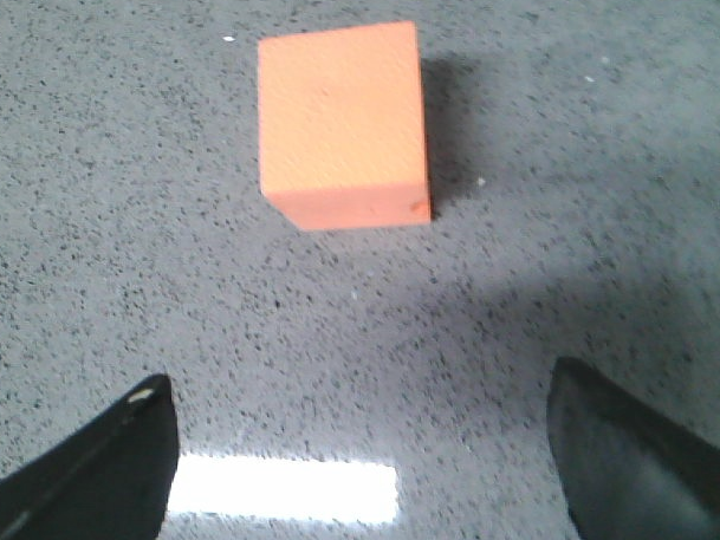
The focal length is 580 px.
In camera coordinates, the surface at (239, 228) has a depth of 10.7 inches.
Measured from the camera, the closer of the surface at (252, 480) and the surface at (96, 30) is the surface at (252, 480).
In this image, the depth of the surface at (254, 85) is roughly 11.1 inches.
